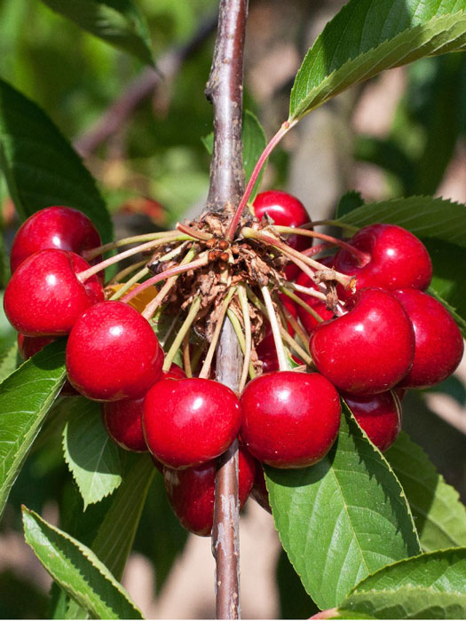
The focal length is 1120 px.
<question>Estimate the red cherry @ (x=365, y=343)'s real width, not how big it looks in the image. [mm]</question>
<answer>23 millimetres.</answer>
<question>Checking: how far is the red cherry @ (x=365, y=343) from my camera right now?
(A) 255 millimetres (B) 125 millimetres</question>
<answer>(A)</answer>
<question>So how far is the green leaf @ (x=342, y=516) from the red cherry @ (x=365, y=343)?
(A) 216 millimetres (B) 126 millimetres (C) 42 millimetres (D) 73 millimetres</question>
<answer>(C)</answer>
